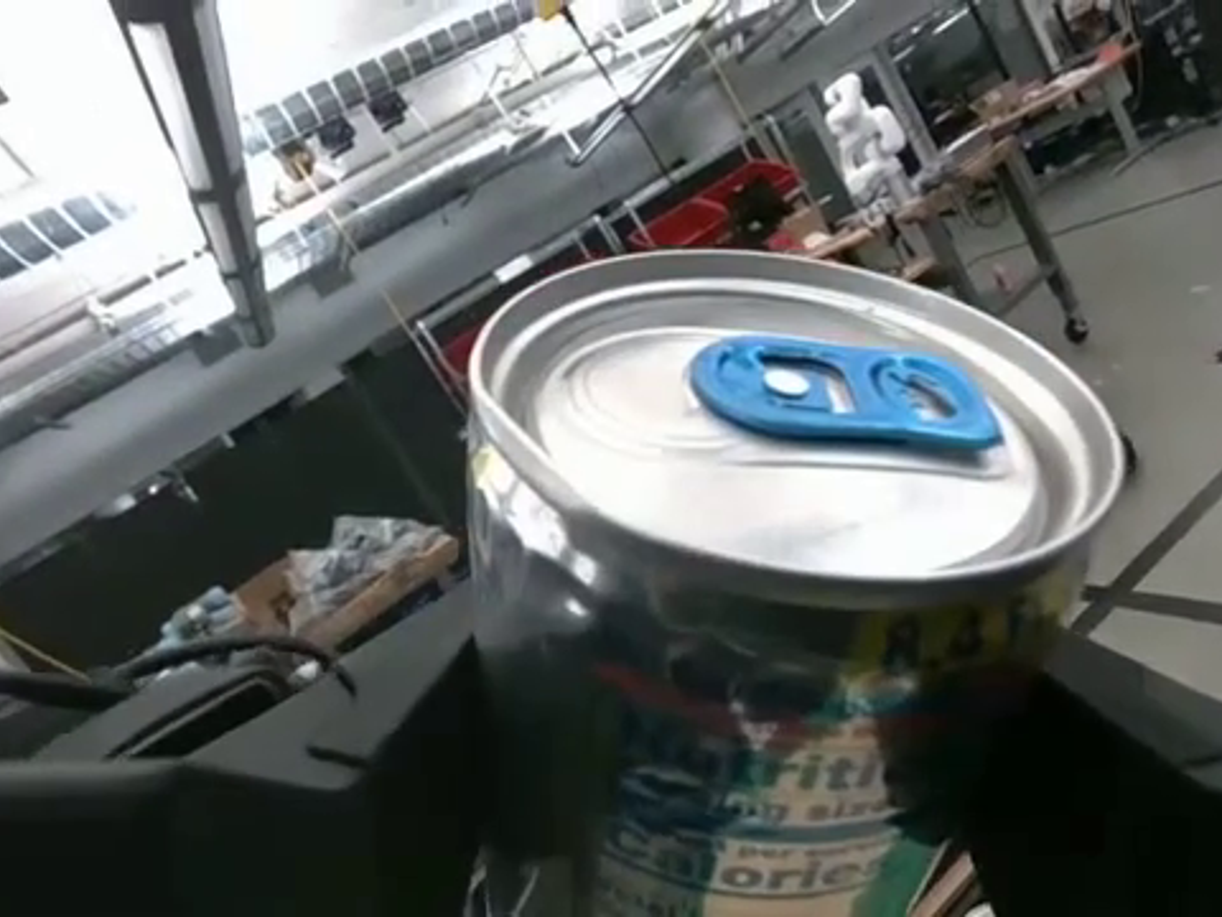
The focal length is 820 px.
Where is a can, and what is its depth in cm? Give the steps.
Position in the image: (800, 467)
Edges: (474, 583), (1080, 583)
Apparent size = 1080 - 474 = 606 px
Actual size ≈ 5.3 cm
Distance = focal length · actual size / apparent size = 820 · 5.3 / 606 = 7.2 cm
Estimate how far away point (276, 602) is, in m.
2.655
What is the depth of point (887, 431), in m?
0.074
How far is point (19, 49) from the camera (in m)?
2.624
